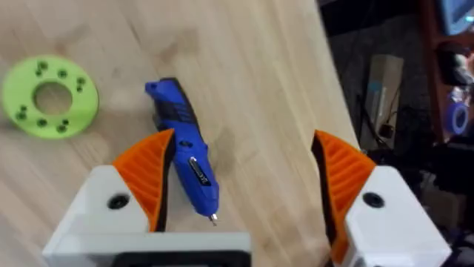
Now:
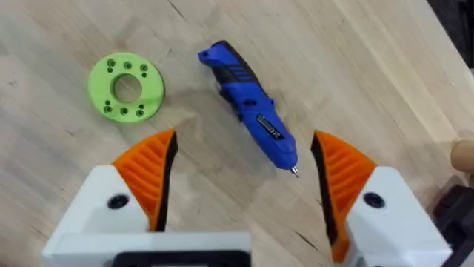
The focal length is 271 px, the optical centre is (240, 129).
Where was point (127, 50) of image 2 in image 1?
[65, 57]
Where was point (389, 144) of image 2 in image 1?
[296, 204]
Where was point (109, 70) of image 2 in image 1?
[38, 73]
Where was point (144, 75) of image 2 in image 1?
[78, 89]
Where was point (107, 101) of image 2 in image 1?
[23, 107]
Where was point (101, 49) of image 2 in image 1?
[34, 47]
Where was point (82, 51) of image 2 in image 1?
[7, 42]
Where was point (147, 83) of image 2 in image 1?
[80, 99]
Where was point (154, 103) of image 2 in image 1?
[82, 122]
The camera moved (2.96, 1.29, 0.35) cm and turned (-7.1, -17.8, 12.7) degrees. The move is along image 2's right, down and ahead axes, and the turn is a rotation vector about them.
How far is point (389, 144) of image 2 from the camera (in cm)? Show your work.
Same point in image 1: (296, 204)
Lens distortion: small
Without the rotation = (296, 204) rotated by (7.1, 17.8, -12.7) degrees = (404, 151)
Shift in x = 404 - 389 = 15 px
Pixels from centre = 404 - 240 = 164 px
Depth = (focal length * move right - pixels from centre * move ahead) / shift = (271 * 2.96 - 164 * 0.35) / 15 = (802.16 - 57.4) / 15 = 744.76 / 15 = 49.7 cm
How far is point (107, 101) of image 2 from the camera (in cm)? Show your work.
Same point in image 1: (23, 107)
Lens distortion: small
Without the rotation = (23, 107) rotated by (7.1, 17.8, -12.7) degrees = (132, 112)
Shift in x = 132 - 107 = 25 px
Pixels from centre = 132 - 240 = -108 px
Depth = (focal length * move right - pixels from centre * move ahead) / shift = (271 * 2.96 - (-108) * 0.35) / 25 = (802.16 - (-37.8)) / 25 = 839.96 / 25 = 33.6 cm
